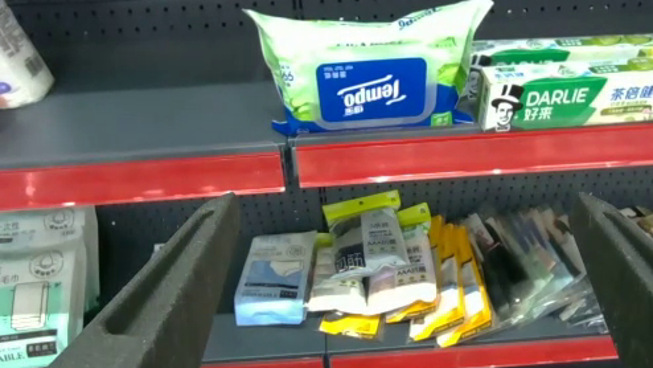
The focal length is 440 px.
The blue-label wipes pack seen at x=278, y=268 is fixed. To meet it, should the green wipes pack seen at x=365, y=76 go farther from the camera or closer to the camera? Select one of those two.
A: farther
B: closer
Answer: A
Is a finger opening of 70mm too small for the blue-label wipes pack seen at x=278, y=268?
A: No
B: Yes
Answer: B
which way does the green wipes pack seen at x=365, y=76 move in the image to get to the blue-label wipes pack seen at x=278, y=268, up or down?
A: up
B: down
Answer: B
